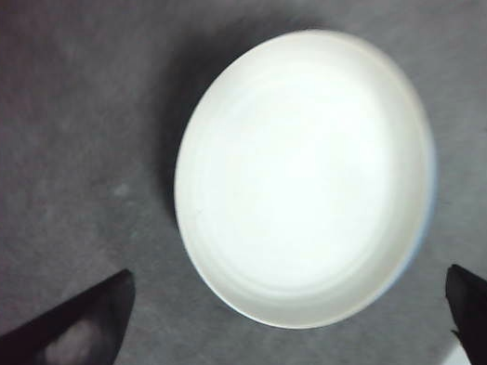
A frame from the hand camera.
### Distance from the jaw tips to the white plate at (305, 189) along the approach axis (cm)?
19

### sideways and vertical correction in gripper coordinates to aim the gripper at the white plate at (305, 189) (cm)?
right by 1, down by 5

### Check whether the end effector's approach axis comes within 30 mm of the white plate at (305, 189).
no

